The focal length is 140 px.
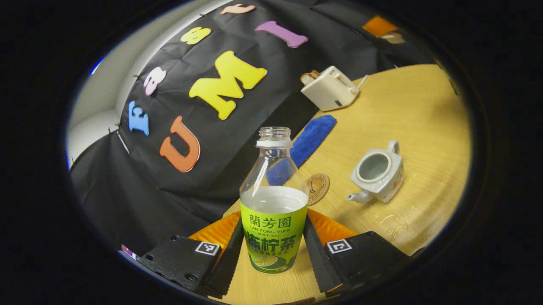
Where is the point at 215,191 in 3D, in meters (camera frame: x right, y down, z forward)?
(-0.317, 0.234, 0.702)

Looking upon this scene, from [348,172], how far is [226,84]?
0.63 m

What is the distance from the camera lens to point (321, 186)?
249 millimetres

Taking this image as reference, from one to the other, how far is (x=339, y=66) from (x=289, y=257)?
800mm

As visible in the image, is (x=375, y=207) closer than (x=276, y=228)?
No

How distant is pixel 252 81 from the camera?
20.97 inches

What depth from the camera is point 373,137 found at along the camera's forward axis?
219 mm

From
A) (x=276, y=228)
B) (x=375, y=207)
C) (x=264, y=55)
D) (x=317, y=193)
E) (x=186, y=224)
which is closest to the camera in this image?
(x=276, y=228)

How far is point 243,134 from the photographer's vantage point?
0.60 meters

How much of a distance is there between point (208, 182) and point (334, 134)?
0.66 metres

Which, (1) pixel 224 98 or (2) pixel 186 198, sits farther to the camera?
(2) pixel 186 198

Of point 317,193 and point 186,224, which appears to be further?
point 186,224

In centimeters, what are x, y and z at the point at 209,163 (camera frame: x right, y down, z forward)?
(-31.9, 4.5, 64.5)

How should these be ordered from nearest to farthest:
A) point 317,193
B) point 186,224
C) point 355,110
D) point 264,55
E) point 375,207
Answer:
point 375,207
point 317,193
point 355,110
point 264,55
point 186,224

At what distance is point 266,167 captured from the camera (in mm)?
105

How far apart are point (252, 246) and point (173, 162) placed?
0.79 meters

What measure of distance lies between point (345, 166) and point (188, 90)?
770 mm

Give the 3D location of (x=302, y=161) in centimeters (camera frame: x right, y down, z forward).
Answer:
(9.1, 2.0, 39.2)

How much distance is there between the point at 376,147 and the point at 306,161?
0.22m

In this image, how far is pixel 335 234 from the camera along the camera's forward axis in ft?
0.27

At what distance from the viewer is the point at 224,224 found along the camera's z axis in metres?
0.10

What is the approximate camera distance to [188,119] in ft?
1.94

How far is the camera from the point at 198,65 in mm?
489
